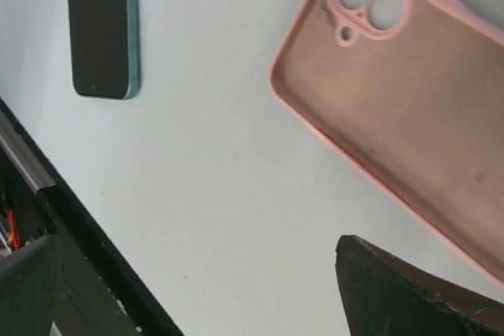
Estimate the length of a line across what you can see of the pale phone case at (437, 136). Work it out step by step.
Actual span ≈ 7.7 cm
Opposite edges: (400, 199), (502, 32)
Span in the image = √((502 - 400)² + (199 - 32)²) = 196 px
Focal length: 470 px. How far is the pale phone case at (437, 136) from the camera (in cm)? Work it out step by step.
Distance = focal length · actual span / span in the image = 470 · 7.7 / 196 = 18.5 cm
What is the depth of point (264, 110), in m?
0.262
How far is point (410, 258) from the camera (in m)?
0.220
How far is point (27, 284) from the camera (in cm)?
11.9
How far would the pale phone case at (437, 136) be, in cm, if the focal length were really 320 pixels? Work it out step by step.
Distance = focal length · actual span / span in the image = 320 · 7.7 / 196 = 12.6 cm
